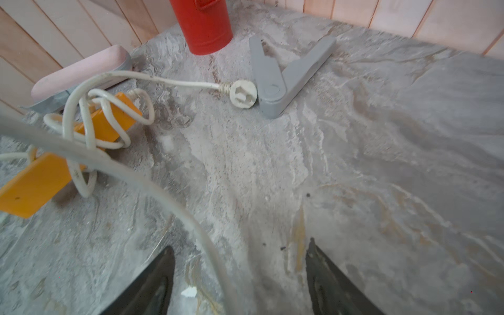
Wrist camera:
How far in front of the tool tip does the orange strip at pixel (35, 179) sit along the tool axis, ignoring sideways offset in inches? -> 3.4
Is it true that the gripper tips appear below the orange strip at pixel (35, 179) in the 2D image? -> yes
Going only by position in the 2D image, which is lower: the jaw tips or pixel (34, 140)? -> the jaw tips
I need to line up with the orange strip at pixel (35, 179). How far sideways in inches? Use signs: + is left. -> 8.3
